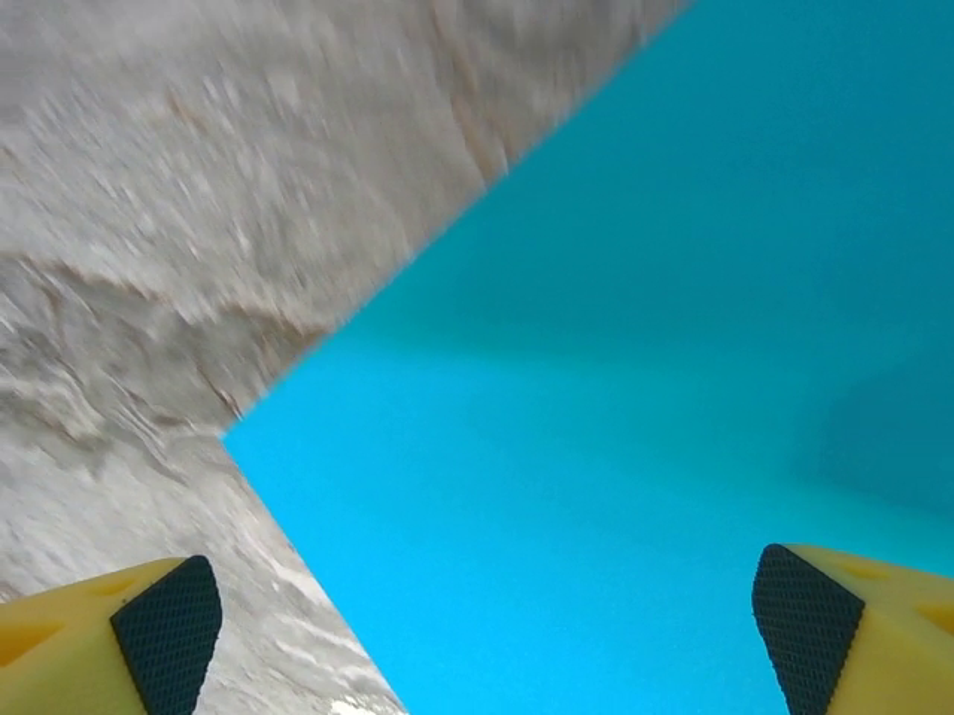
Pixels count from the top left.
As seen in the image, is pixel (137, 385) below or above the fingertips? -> above
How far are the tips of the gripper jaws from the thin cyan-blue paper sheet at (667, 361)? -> 55mm
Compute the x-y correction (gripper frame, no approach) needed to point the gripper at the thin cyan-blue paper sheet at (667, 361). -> 36mm to the right, 22mm up
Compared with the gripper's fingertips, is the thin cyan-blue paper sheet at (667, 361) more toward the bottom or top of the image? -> top
